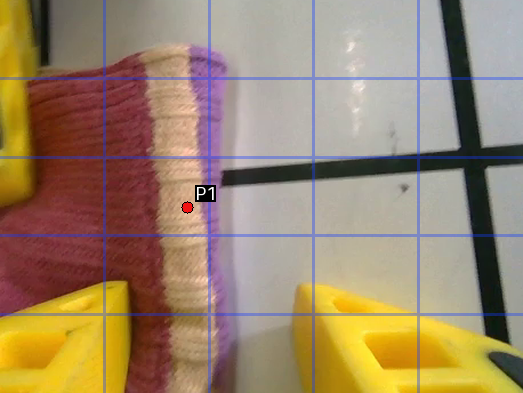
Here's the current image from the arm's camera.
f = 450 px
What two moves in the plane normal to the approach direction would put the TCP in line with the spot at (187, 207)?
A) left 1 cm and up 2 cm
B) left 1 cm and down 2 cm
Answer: A)
